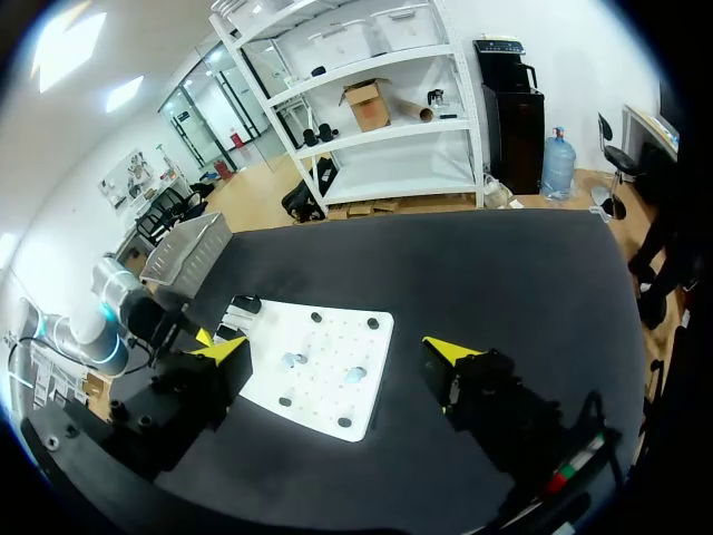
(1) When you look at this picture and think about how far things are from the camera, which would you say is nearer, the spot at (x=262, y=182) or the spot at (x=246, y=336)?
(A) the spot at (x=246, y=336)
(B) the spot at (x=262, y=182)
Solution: A
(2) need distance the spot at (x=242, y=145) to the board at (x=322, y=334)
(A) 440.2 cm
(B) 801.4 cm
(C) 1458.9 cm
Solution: A
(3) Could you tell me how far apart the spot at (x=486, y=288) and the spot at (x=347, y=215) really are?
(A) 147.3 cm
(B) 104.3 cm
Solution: A
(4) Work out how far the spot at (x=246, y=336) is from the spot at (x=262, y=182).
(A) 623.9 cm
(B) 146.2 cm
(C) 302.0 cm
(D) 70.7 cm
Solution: C
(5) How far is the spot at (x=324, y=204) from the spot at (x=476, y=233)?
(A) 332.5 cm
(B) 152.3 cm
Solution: B
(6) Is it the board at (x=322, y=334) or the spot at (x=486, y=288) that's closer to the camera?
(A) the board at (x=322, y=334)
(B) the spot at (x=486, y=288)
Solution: B
